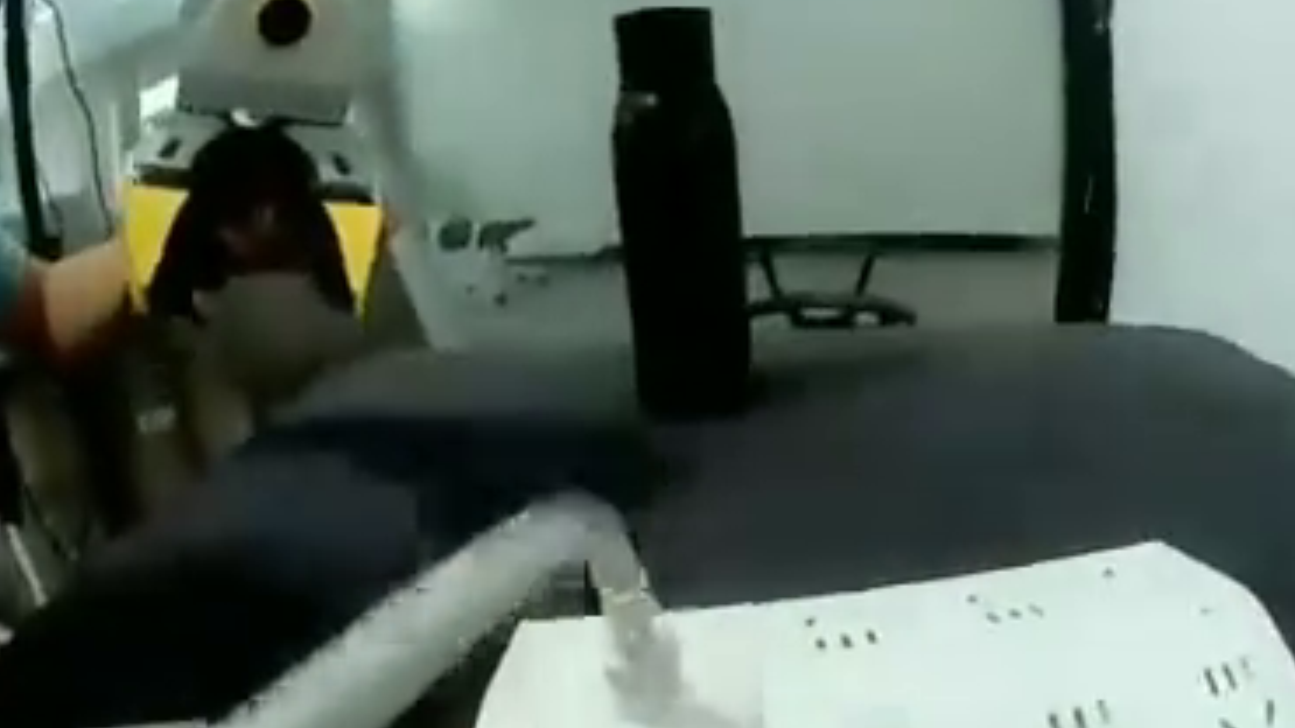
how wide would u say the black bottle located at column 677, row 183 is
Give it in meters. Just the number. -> 0.059
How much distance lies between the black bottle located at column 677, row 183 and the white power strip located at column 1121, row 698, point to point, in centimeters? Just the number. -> 29.2
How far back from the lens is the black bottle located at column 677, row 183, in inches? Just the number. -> 13.7
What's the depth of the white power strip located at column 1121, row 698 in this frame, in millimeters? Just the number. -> 141
